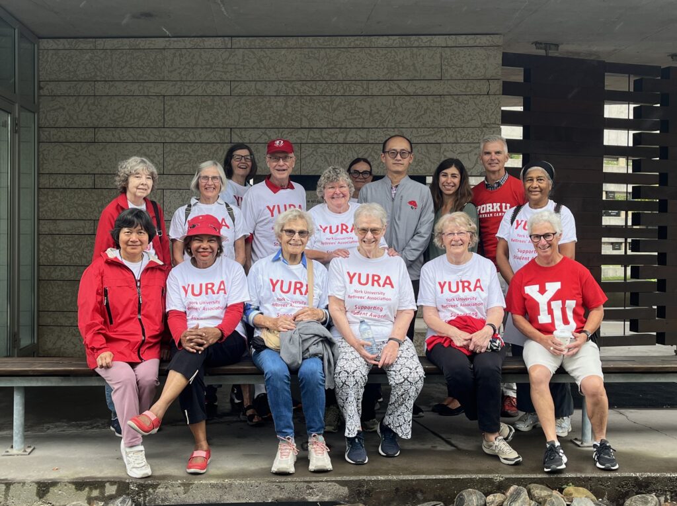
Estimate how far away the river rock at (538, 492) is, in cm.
320.9
